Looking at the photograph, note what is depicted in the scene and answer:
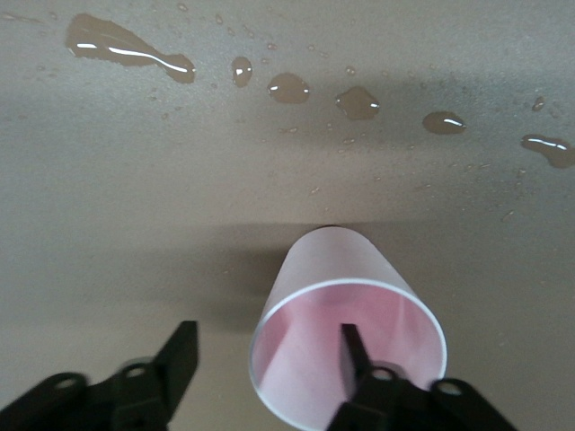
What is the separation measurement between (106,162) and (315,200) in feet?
0.392

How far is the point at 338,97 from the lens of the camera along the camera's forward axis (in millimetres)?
181

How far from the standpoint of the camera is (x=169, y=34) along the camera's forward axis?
172mm

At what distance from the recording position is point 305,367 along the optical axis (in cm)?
17.1

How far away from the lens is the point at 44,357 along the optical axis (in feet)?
0.781

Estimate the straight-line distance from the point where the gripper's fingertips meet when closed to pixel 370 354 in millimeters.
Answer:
53

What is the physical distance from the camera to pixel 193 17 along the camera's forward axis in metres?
0.169

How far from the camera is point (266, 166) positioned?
19.4 centimetres

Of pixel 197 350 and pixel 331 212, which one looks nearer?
pixel 197 350

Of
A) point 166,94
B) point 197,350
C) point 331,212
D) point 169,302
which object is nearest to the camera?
point 197,350

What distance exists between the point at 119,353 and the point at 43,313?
55mm

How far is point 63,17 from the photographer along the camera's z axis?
0.558 ft

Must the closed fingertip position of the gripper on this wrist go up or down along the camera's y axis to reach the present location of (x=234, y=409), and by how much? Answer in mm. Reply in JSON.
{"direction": "down", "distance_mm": 75}

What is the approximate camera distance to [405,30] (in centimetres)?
17.0

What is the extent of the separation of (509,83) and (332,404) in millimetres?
182

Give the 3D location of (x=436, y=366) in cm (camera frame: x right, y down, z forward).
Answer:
(5.8, 5.9, 13.8)

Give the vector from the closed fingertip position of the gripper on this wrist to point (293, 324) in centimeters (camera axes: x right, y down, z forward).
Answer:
(1.2, -0.3, 3.2)

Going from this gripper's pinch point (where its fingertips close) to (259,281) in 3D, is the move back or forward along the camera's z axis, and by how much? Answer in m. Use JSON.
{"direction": "forward", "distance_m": 0.053}

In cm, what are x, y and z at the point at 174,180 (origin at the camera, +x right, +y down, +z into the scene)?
(-6.5, -2.2, 19.7)

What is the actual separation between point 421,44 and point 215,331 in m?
0.207

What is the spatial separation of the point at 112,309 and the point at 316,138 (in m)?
0.169

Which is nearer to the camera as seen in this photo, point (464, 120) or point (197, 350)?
point (197, 350)

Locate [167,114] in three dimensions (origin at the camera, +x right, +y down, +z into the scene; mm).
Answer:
(-65, -56, 185)

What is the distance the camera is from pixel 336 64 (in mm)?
176

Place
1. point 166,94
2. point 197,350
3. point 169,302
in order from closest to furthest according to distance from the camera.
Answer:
point 197,350 < point 166,94 < point 169,302

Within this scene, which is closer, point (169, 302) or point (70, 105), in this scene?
point (70, 105)

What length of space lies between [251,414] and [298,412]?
0.127m
